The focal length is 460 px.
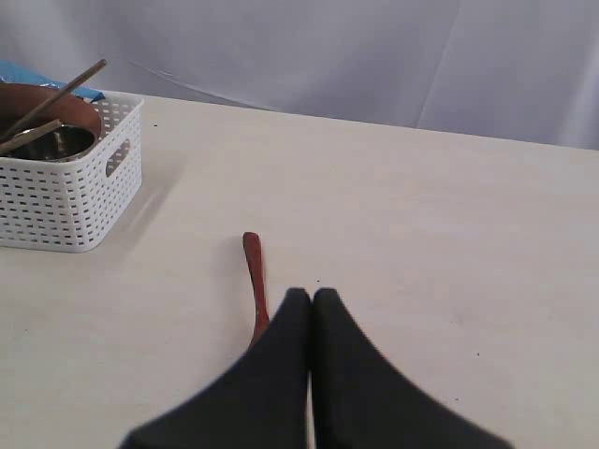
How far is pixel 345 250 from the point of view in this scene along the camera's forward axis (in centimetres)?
43.2

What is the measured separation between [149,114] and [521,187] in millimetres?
496

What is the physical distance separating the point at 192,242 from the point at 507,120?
745 millimetres

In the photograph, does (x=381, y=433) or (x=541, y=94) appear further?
(x=541, y=94)

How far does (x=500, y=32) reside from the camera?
2.750 ft

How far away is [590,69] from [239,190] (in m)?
0.720

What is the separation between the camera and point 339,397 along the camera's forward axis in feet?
0.225

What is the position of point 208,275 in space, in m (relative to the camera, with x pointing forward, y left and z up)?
(0.388, 0.076, -0.058)

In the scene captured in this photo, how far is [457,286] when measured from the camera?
40.3cm

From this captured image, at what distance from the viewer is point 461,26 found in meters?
0.846

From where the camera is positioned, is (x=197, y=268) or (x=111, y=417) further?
(x=197, y=268)

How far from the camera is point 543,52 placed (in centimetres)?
84.2

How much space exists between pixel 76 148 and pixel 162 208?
101 mm

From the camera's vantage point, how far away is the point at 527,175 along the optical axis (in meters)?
0.583

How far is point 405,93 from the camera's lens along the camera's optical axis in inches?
36.82

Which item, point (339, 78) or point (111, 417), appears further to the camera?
point (339, 78)

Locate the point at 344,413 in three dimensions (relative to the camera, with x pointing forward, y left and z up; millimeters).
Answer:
(63, -6, -28)

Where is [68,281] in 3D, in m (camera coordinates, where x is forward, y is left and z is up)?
(0.369, 0.182, -0.059)

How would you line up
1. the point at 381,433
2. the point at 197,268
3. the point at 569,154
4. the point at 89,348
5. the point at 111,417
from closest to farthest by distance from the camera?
1. the point at 381,433
2. the point at 111,417
3. the point at 89,348
4. the point at 197,268
5. the point at 569,154

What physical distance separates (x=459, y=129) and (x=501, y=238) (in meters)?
0.540

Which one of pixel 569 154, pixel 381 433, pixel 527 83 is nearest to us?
pixel 381 433

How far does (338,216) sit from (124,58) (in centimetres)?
71.2

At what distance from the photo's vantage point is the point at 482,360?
33.9 cm
